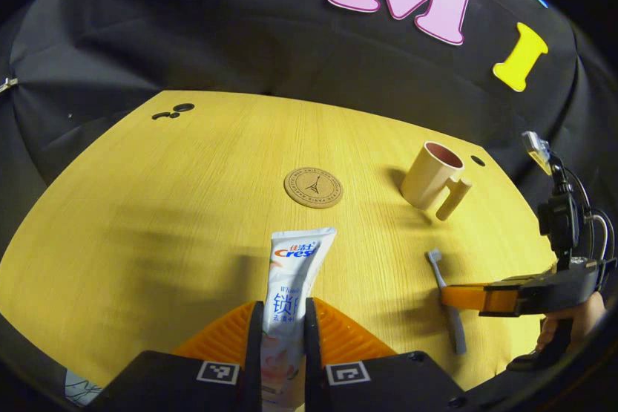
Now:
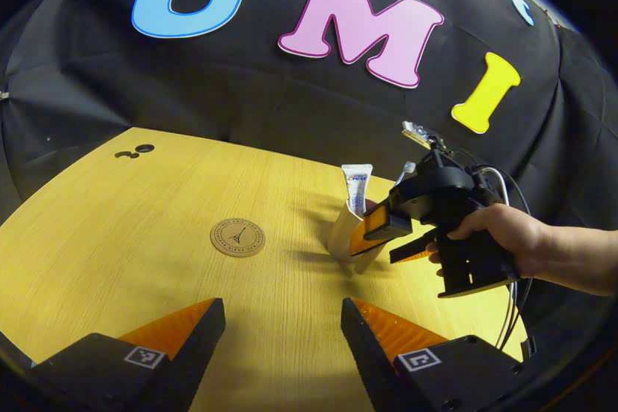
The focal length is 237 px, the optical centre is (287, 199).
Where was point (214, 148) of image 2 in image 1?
[261, 103]
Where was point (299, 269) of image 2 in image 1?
[382, 217]
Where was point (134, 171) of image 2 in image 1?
[179, 129]
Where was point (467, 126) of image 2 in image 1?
[507, 84]
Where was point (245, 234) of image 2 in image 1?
[321, 184]
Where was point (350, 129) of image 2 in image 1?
[401, 82]
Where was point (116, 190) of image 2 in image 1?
[164, 149]
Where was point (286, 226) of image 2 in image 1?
[357, 173]
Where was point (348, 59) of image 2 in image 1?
[397, 15]
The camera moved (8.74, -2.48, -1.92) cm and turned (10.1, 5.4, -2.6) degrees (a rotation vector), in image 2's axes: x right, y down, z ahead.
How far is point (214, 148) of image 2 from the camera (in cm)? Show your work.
Same point in image 1: (261, 103)
Lens distortion: too large to triangulate
Depth by eye ≈ 60.5 cm
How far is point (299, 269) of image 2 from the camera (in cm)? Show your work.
Same point in image 1: (382, 217)
Lens distortion: too large to triangulate
Depth by eye ≈ 34.8 cm
